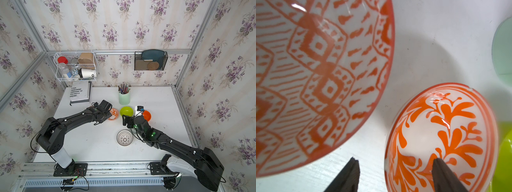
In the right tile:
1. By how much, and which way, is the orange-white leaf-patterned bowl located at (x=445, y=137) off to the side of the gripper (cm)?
5.7 to the right
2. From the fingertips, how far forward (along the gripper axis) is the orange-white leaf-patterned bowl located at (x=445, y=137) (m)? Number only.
0.052
